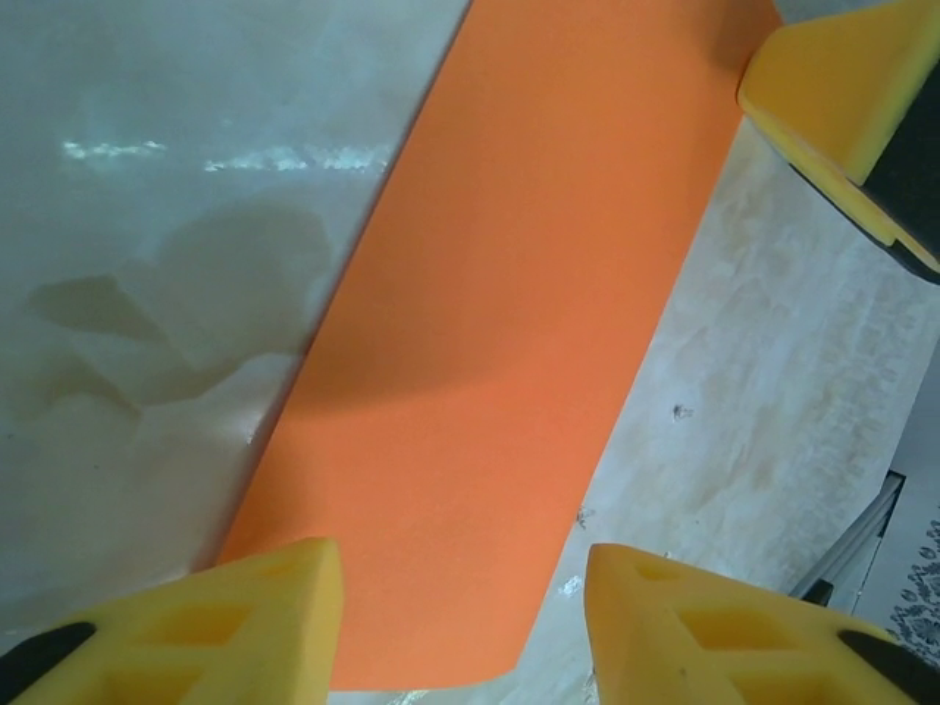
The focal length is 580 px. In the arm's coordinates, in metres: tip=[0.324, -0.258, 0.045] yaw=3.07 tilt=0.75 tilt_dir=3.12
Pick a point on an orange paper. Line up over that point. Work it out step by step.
Orange paper: at (464, 381)
Spot straight below the gripper: (361, 485)
Offset right in the picture ≈ 0.027 m
Offset up in the picture ≈ 0.015 m
Picture right, in the arm's axes = (cos(yaw), sin(yaw)) = (cos(3.07), sin(3.07)) = (-0.997, 0.072)
Picture up, in the arm's axes = (-sin(yaw), cos(yaw)) = (-0.072, -0.997)
Move = offset right * picture right + offset up * picture up = 0.027 * (-0.997, 0.072) + 0.015 * (-0.072, -0.997) = (-0.028, -0.013) m
New position = tip + move = (0.324, -0.258) + (-0.028, -0.013) = (0.296, -0.271) m
Distance to move = sqrt((-0.028)^2 + (-0.013)^2) = 0.031 m
Lined up before moving (within 0.02 m)? 0.031 >= 0.02, so no
